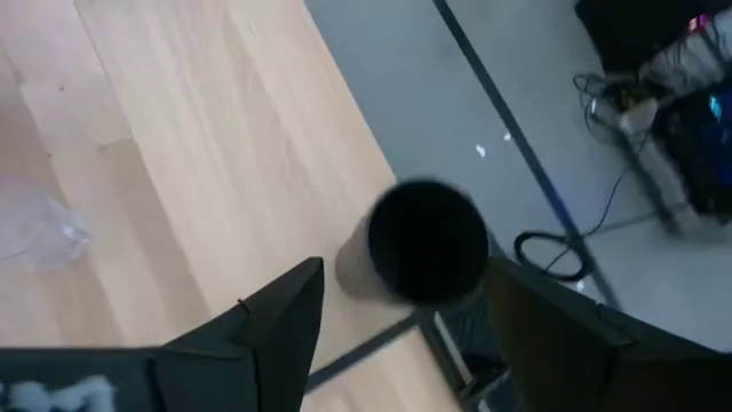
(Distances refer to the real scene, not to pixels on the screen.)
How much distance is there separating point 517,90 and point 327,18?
3.024ft

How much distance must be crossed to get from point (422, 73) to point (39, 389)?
1692mm

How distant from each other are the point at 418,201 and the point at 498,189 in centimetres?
141.8

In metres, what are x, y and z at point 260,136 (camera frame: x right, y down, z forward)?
(-0.095, -0.063, 0.328)

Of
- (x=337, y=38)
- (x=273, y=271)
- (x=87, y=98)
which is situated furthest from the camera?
(x=337, y=38)

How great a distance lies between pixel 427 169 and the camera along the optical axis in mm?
1487

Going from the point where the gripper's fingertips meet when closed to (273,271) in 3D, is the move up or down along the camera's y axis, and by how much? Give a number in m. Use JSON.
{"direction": "down", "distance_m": 0.034}

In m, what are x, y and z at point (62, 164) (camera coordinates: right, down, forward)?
(-0.341, -0.049, 0.409)

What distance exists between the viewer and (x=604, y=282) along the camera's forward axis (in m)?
1.565

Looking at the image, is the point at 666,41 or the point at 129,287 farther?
the point at 666,41

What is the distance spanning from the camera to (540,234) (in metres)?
1.543

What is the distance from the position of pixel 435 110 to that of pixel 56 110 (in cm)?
134.6

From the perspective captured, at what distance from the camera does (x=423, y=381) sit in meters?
0.339

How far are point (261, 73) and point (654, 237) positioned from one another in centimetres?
200.3

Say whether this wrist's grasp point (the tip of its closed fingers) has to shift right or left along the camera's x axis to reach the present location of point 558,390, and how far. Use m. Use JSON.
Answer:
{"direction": "right", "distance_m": 0.027}

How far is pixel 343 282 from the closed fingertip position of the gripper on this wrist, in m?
0.204

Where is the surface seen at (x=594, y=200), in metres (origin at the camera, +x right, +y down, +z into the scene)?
(1.030, -0.031, 1.667)

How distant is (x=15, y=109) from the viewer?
410 mm

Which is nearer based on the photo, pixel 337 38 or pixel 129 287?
pixel 129 287

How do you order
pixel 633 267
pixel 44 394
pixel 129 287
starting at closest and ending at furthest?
1. pixel 44 394
2. pixel 129 287
3. pixel 633 267

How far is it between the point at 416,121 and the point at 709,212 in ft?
4.408

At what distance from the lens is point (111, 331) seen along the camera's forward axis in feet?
1.253

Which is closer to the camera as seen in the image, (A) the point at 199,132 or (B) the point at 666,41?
(A) the point at 199,132

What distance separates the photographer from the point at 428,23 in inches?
66.27

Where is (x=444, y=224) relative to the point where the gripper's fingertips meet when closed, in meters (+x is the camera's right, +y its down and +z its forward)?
(0.040, -0.007, 0.133)

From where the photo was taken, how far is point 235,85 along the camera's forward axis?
335 millimetres

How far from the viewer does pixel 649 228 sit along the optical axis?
171.5 cm
